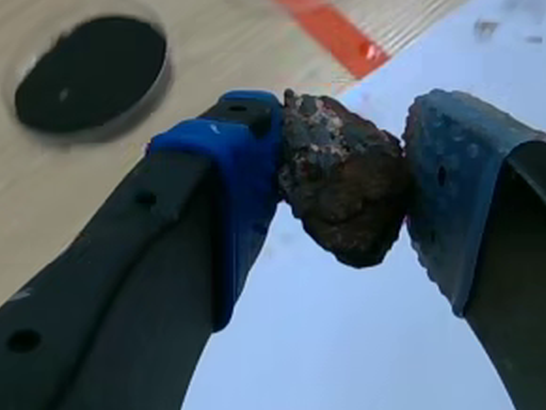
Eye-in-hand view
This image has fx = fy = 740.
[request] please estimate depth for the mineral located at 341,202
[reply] 134 mm.
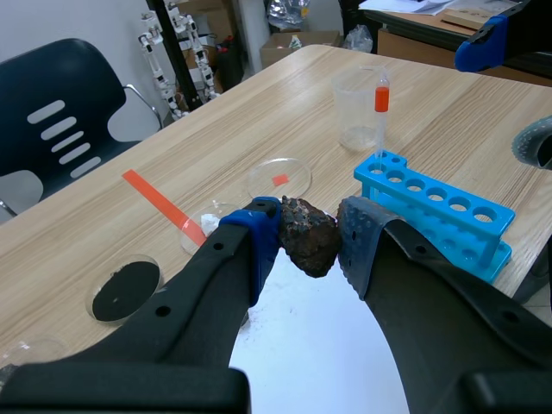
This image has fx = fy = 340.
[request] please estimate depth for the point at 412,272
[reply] 97 mm.
